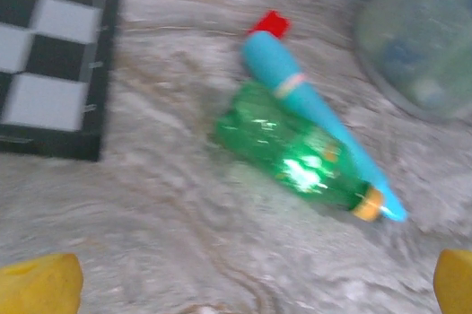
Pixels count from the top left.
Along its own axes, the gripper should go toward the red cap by 2.1 centimetres right and 1.7 centimetres up.
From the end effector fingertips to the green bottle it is 19.4 centimetres.
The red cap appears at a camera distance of 41.3 centimetres.
